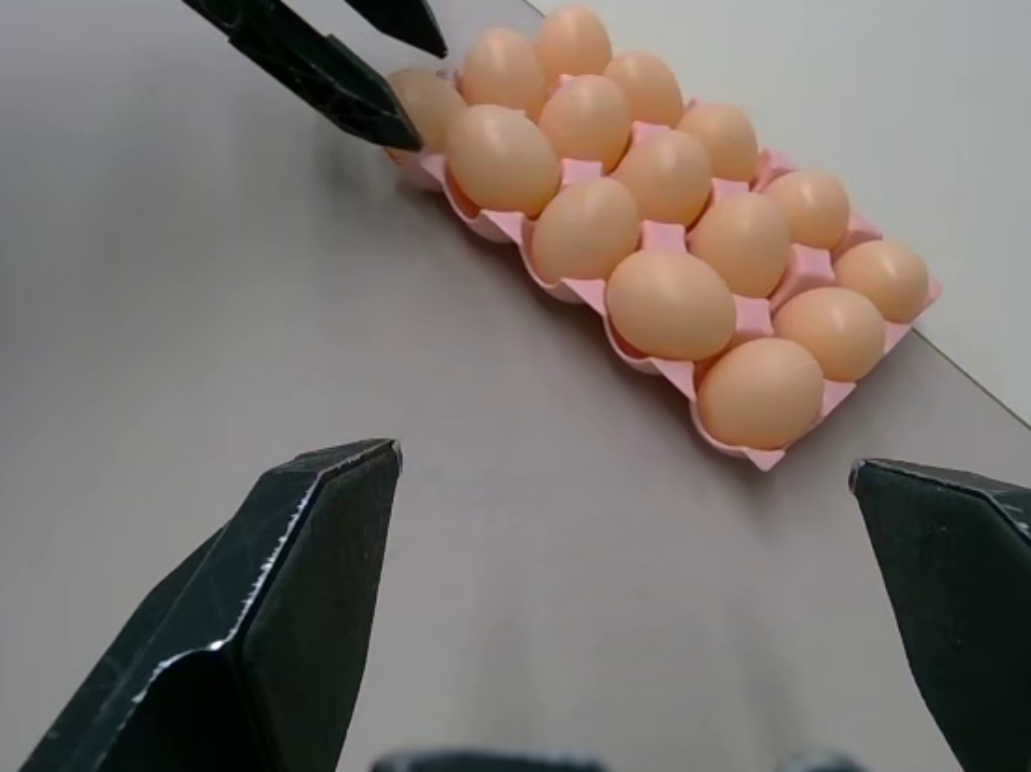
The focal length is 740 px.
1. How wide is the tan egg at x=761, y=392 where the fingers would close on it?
4.3 cm
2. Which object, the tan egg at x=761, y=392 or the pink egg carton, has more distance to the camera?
the pink egg carton
